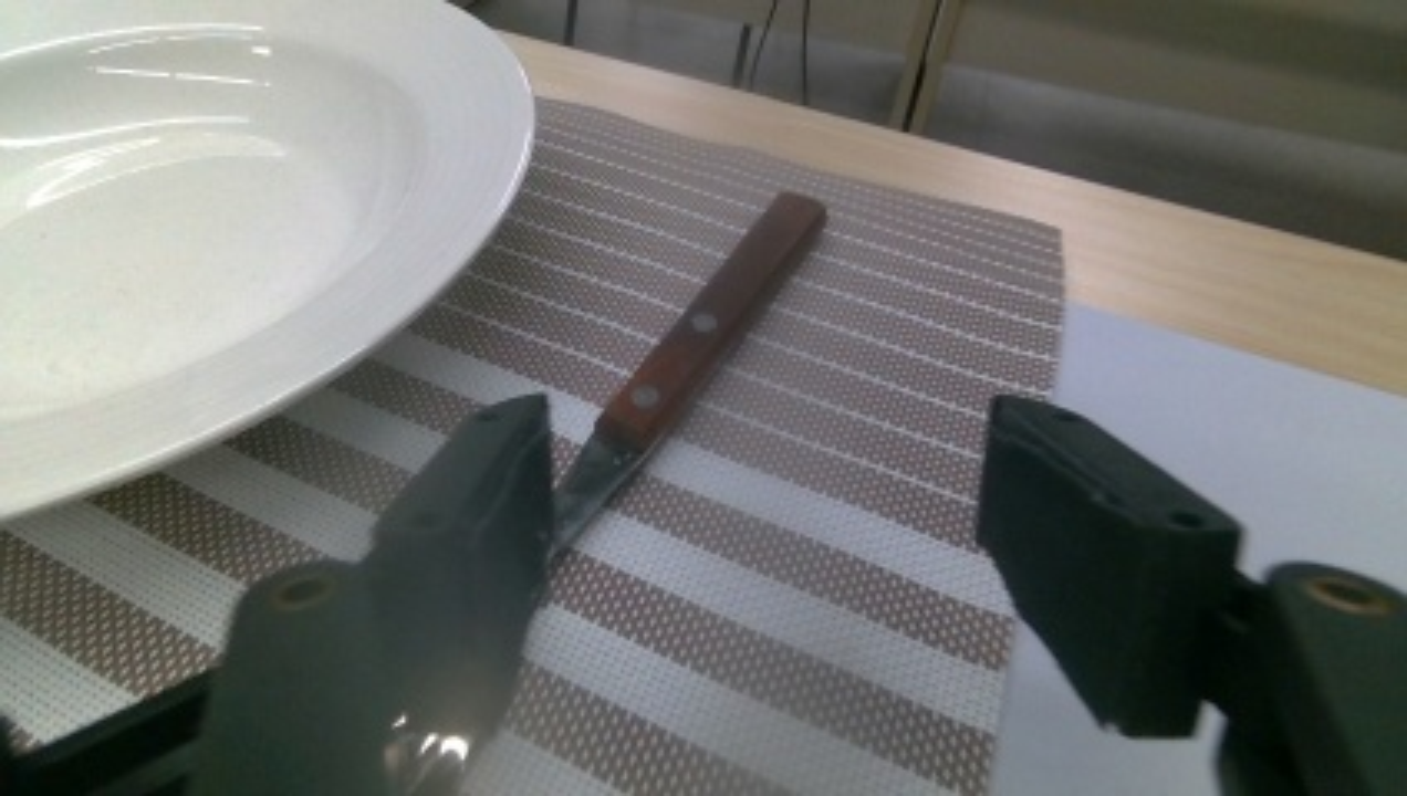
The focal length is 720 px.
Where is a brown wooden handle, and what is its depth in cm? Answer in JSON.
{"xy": [648, 406], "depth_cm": 15.4}
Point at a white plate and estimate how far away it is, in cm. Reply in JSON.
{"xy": [267, 150], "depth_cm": 21.2}
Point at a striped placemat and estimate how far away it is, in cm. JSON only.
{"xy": [768, 641], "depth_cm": 13.1}
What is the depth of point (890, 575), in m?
0.141
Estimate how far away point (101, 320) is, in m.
0.170
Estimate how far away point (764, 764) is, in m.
0.118
